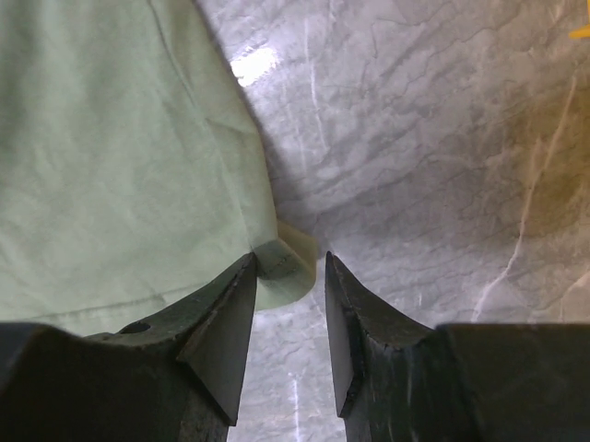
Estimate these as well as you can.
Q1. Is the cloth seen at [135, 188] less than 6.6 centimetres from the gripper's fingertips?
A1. no

